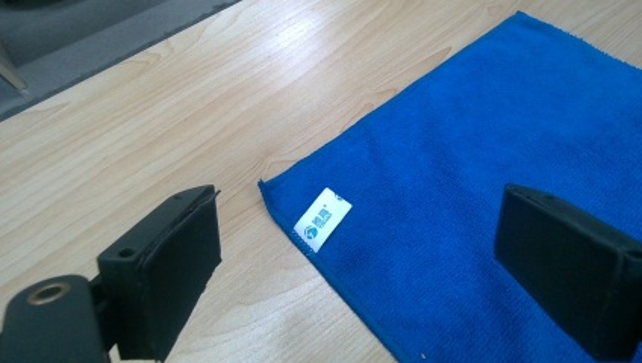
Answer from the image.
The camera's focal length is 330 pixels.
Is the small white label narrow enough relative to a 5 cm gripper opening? yep
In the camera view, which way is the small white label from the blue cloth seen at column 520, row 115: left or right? left
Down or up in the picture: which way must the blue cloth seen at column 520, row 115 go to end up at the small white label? down
